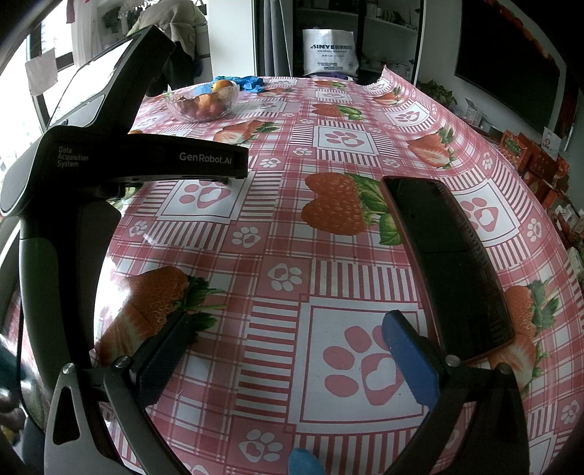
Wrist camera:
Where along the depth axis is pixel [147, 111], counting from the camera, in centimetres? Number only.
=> 42
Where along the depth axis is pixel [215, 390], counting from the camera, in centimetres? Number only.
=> 9
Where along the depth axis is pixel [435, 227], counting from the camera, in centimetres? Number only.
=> 14
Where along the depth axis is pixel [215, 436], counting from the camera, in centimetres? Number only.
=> 7
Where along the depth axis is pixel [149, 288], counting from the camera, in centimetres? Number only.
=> 12
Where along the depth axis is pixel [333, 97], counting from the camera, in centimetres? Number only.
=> 38
